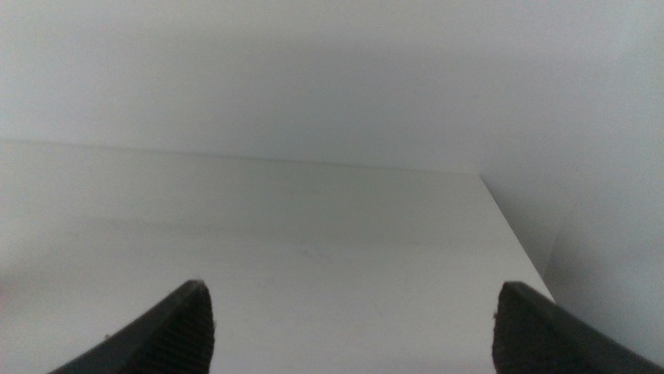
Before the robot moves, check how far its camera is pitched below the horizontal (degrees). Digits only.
26

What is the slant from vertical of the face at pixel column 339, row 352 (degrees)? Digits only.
90

